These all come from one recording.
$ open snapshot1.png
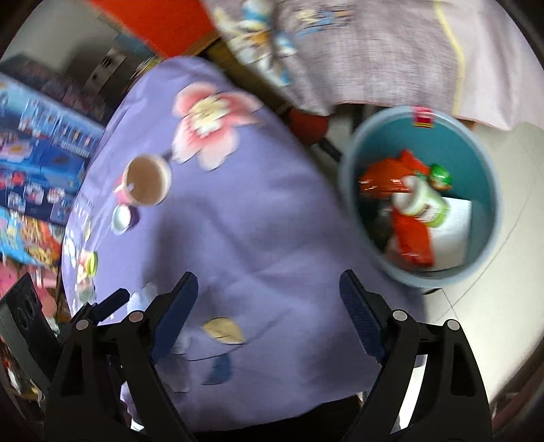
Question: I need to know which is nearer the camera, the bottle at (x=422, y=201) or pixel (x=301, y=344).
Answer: Pixel (x=301, y=344)

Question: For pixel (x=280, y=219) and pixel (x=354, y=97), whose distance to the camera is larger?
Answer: Pixel (x=354, y=97)

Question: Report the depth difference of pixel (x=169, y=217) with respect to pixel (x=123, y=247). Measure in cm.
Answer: -5cm

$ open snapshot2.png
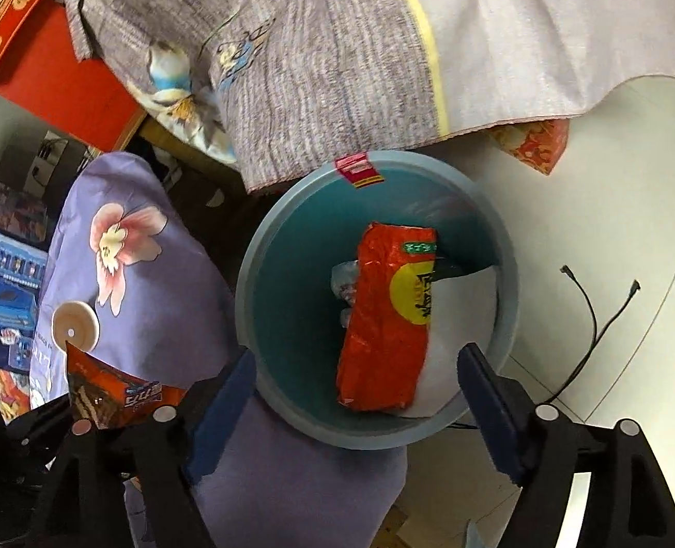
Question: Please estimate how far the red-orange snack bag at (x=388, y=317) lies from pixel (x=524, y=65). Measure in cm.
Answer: 29cm

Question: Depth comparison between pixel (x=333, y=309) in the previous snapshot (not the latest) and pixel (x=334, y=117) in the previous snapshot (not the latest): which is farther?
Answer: Pixel (x=334, y=117) in the previous snapshot (not the latest)

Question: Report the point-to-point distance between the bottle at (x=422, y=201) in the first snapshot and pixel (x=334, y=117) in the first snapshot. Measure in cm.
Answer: 63cm

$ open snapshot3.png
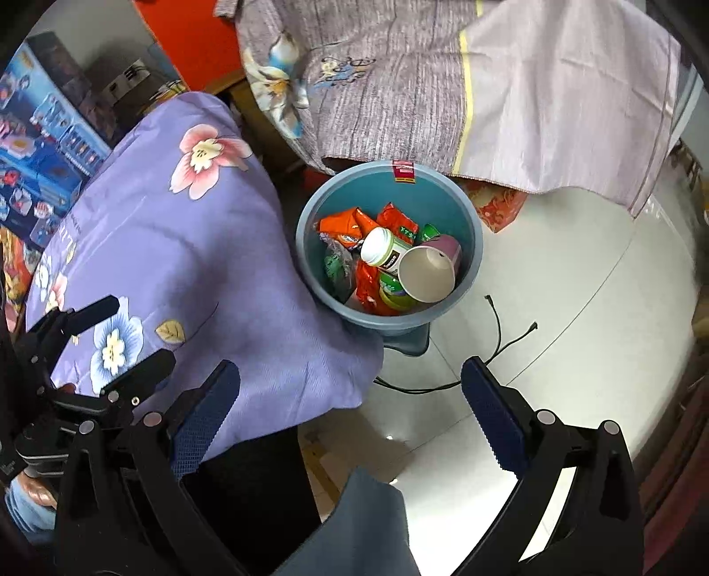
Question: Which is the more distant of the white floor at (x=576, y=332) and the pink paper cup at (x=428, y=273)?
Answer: The white floor

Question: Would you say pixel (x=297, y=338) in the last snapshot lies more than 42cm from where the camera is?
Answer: No

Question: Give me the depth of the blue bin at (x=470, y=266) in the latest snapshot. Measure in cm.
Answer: 29cm

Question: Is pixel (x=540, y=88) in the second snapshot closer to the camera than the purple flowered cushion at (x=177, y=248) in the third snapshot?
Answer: Yes

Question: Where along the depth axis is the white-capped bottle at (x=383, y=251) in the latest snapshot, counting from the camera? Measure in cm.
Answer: 35cm

